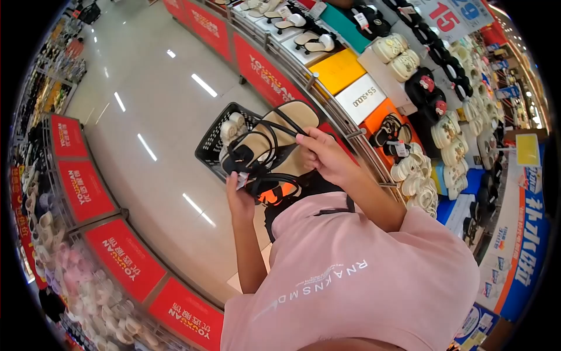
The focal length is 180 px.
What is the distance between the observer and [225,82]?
1.576 m

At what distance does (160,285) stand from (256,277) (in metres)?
1.265

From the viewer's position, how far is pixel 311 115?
0.349 metres

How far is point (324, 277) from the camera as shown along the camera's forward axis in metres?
0.224

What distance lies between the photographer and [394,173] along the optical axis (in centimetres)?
68.2

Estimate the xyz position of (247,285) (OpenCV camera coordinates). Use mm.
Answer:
(-93, 294, 412)

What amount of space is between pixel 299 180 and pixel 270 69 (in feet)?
2.030

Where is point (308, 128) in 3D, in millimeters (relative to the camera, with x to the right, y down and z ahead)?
(53, -95, 346)

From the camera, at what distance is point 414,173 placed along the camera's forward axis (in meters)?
0.629

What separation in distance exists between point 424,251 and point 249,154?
36.8cm

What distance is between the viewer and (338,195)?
0.577 m

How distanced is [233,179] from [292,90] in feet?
2.148

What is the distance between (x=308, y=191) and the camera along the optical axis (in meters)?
0.871

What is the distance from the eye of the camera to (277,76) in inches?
33.47

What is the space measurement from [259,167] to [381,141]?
1.700ft

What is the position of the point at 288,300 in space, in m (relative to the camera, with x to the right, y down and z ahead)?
(0.010, 0.181, 0.216)

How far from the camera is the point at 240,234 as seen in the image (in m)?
0.419
